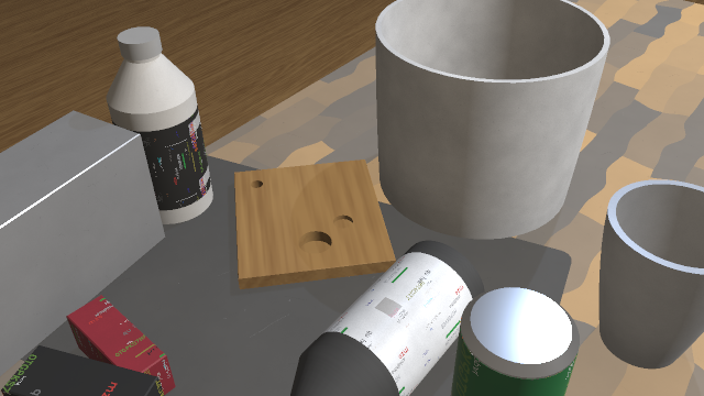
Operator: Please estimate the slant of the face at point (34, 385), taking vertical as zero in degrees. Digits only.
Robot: 90
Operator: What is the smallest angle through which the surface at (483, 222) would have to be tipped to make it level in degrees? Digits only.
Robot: 87
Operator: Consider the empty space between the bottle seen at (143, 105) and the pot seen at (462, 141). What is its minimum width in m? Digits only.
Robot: 0.145
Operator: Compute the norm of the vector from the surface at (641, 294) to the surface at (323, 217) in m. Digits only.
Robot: 0.253
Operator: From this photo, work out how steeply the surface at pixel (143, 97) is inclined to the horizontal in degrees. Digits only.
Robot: 56
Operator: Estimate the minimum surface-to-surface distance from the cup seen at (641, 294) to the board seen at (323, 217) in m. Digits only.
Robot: 0.146
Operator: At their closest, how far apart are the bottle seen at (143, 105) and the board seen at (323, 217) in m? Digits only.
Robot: 0.020
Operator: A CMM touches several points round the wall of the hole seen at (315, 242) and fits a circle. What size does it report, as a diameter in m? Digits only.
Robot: 0.026
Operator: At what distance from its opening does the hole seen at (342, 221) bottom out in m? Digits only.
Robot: 0.004
